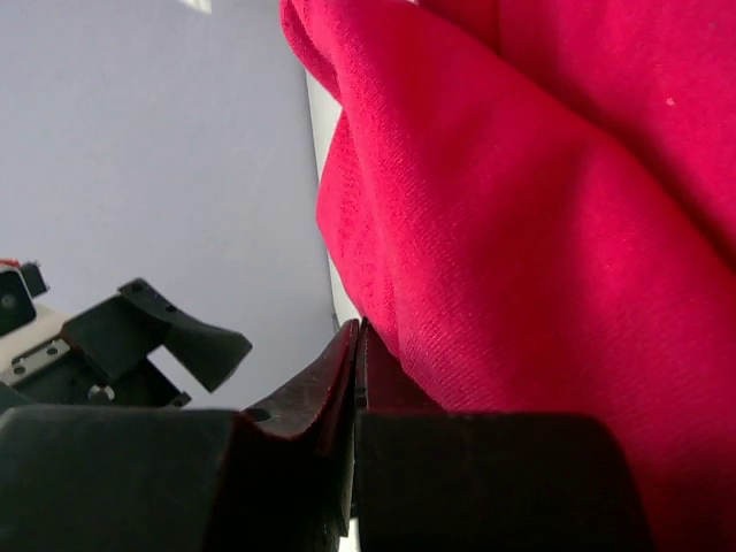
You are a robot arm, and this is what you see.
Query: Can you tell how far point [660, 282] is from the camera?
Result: The distance between the lens and point [660, 282] is 7.7 cm.
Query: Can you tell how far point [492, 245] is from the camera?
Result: The distance between the lens and point [492, 245] is 9.3 cm.
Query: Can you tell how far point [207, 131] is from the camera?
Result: The distance between the lens and point [207, 131] is 61.6 cm.
